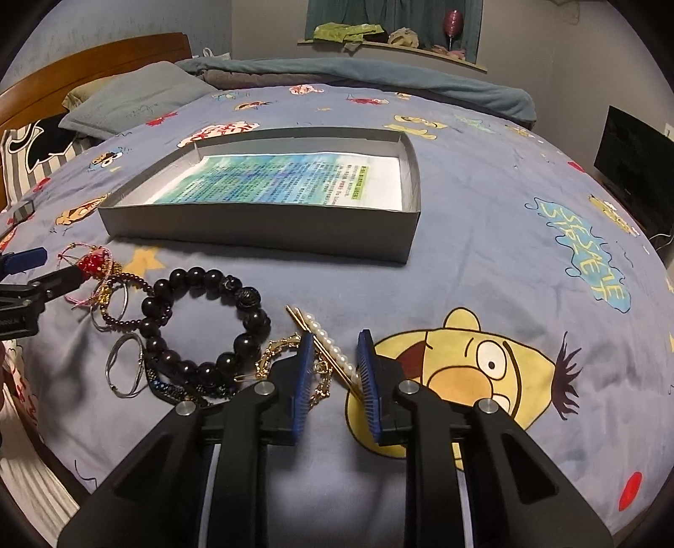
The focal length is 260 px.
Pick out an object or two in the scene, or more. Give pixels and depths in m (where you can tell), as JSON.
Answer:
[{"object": "dark sparkly clip", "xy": [177, 390], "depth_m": 0.123}, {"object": "black bead bracelet", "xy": [207, 325]}, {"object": "pearl hair clip", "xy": [327, 339], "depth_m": 0.128}, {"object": "bedspread", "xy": [485, 253], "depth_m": 0.164}, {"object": "gold chain", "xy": [276, 358]}]

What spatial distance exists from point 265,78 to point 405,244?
4.031 ft

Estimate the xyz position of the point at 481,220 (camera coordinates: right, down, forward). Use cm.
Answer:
(13.1, -5.0, 19.9)

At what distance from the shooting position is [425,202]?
21.1 cm

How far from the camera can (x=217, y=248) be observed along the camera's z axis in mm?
172

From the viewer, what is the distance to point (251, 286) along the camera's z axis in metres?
0.142

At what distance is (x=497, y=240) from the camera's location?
17.9 centimetres

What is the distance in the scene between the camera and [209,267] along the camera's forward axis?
0.162m

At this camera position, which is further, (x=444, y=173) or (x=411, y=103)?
(x=411, y=103)

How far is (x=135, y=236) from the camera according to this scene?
18.5 centimetres

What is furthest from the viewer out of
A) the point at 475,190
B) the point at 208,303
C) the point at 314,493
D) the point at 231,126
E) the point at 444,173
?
the point at 231,126

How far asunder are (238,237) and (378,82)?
1.126 m

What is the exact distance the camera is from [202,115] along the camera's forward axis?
22.16 inches

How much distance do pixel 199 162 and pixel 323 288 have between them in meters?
0.304

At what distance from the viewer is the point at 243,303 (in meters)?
0.138

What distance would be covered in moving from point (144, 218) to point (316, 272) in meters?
0.150

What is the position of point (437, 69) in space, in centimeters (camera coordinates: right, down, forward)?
(85.9, -171.7, 150.9)

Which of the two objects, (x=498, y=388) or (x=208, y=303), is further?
(x=208, y=303)
